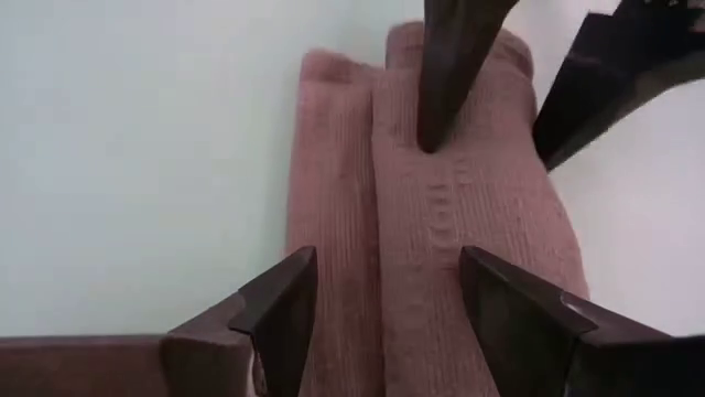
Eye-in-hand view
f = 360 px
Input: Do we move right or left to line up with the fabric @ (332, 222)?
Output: left
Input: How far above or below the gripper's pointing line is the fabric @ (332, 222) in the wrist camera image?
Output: up: 0.5 cm
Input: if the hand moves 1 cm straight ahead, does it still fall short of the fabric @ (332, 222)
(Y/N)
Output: Y
